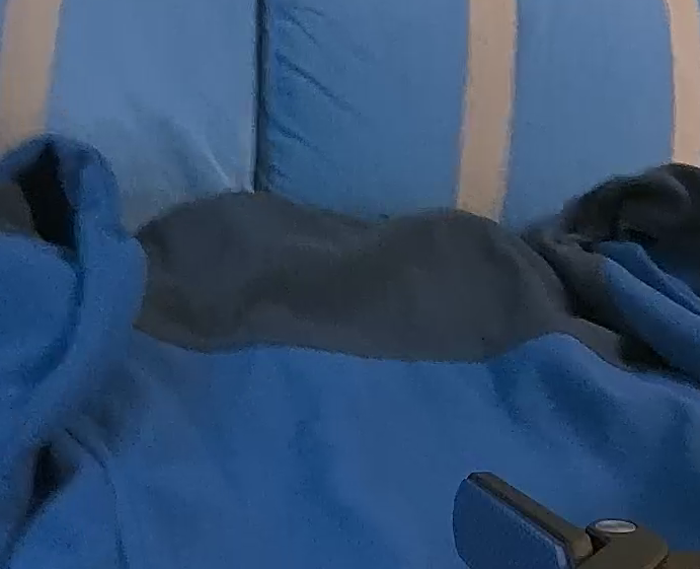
The depth of the surface at (445,253) is 49.5 centimeters.
In camera coordinates, the surface at (424,251) has a depth of 49.0 centimeters.
In terms of distance to the camera, between the surface at (341,332) and the surface at (621,234) the larger belongs to the surface at (621,234).
Between the surface at (522,434) and the surface at (165,52), the nearer to the camera turns out to be the surface at (522,434).
Straight-line distance, the surface at (341,332) to the surface at (424,251): 9.6 centimeters.
Judging by eye, the surface at (352,183) is 60.5 centimeters from the camera.
